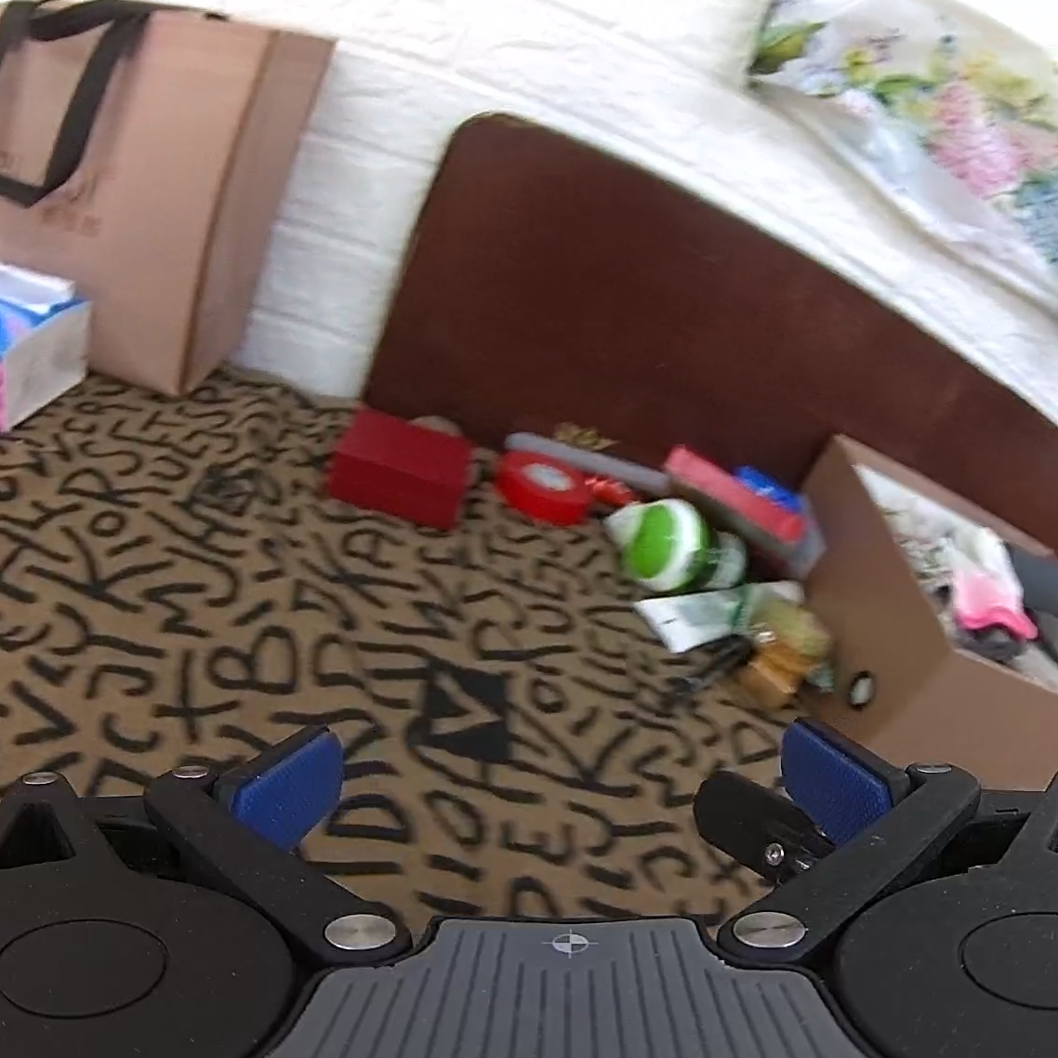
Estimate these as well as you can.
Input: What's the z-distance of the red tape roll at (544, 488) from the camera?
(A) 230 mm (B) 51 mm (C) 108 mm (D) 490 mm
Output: (D)
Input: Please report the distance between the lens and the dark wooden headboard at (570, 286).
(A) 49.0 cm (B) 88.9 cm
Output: (A)
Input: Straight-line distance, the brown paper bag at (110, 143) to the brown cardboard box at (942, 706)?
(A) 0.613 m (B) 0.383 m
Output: (A)
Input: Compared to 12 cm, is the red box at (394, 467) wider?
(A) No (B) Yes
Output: (A)
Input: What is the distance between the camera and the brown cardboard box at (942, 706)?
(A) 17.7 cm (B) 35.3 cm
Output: (B)
